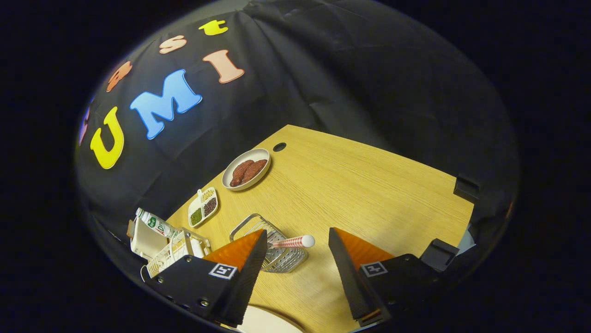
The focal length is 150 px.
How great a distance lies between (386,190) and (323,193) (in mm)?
137

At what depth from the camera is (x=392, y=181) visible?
0.919 feet

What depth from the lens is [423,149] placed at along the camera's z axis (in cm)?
55.0

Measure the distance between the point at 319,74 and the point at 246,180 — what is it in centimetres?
75.7

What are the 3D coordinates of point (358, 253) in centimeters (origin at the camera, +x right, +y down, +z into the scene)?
(4.3, 6.7, 8.8)

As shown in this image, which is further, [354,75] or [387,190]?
[354,75]

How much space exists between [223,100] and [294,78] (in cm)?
46.8

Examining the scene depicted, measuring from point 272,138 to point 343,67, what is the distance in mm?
566

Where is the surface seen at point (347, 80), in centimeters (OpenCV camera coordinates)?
(25.5, -55.5, 62.8)

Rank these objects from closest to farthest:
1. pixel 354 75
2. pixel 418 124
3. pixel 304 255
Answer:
pixel 304 255, pixel 418 124, pixel 354 75

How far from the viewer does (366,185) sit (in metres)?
0.30

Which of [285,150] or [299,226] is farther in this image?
[285,150]

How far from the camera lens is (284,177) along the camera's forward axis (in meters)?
0.41

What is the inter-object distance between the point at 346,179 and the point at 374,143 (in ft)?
1.99

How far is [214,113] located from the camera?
2.093 ft

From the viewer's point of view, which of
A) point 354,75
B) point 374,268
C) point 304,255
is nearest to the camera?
point 374,268

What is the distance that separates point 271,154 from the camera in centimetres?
53.7

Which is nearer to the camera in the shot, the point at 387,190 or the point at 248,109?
the point at 387,190

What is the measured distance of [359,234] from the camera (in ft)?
0.75

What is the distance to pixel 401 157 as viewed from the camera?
12.31 inches

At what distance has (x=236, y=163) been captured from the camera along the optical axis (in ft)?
1.72

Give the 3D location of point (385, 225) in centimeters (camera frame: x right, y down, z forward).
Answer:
(15.2, 10.7, 21.8)

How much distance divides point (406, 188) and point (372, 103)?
1.982ft
